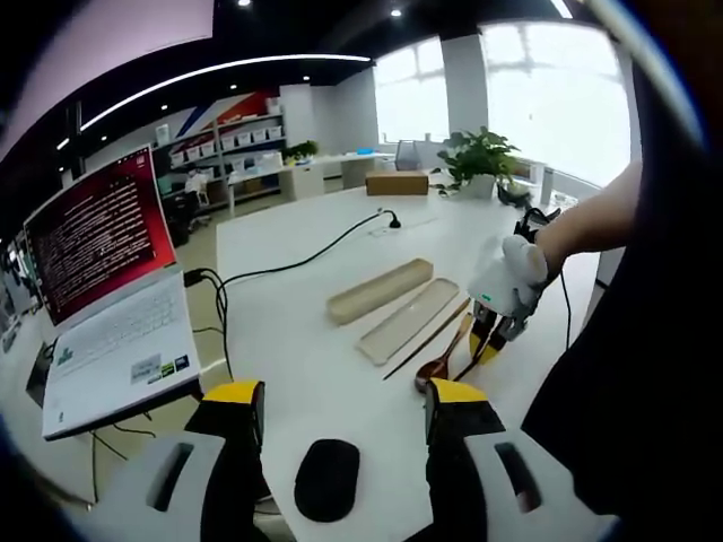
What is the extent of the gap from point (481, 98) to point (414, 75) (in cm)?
125.5

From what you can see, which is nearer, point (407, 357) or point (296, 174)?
point (407, 357)

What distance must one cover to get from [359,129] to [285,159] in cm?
203.9

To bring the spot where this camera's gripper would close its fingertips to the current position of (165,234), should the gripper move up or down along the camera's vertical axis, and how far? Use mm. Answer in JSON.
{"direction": "up", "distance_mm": 120}

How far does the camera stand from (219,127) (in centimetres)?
352.1

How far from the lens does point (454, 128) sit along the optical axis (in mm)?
2477

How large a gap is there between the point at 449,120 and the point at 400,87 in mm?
1133

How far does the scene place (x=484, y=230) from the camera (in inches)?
24.45

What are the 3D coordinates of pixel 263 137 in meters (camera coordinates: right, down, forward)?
(-1.877, -2.795, 4.055)

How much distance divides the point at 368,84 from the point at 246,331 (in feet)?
15.355

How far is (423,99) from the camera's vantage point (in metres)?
2.685

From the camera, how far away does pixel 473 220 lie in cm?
68.5

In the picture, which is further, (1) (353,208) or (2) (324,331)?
(1) (353,208)

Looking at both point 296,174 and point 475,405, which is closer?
point 475,405

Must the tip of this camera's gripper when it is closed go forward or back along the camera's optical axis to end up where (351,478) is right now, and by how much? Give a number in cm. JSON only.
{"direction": "forward", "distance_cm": 4.8}

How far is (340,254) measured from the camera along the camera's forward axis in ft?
1.908

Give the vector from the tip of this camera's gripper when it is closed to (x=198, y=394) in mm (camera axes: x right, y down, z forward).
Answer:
(-156, 69, 57)

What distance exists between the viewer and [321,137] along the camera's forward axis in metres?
4.623

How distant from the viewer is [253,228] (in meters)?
0.838

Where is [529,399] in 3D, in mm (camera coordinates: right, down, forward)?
(223, 160, 220)

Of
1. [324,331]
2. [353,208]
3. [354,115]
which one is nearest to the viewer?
[324,331]

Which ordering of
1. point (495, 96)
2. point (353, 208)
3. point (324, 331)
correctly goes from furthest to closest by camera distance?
point (495, 96)
point (353, 208)
point (324, 331)

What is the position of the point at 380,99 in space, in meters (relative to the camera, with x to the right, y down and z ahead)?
(0.412, -3.027, 3.354)

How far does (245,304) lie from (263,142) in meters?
4.849

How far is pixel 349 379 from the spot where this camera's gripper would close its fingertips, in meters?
0.196

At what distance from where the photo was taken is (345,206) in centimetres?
91.4

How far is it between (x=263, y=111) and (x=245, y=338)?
517.5 cm
